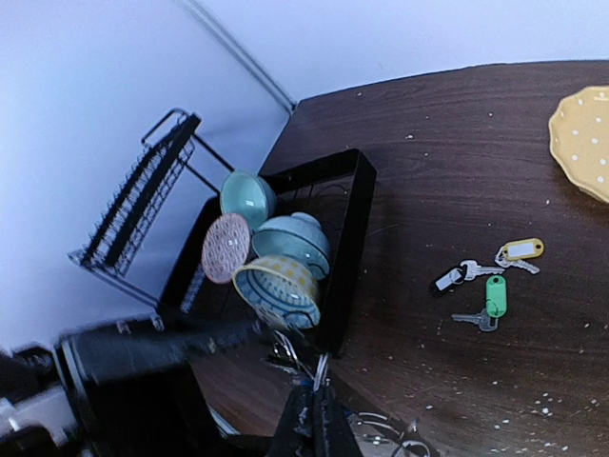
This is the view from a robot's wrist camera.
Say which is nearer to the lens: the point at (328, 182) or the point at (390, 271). The point at (390, 271).
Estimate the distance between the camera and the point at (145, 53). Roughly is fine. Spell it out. Fifty-six centimetres.
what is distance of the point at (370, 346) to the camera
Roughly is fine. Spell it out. Thirty-six centimetres.
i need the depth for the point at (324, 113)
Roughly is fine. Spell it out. Sixty-nine centimetres.
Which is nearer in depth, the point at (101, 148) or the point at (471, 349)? The point at (471, 349).
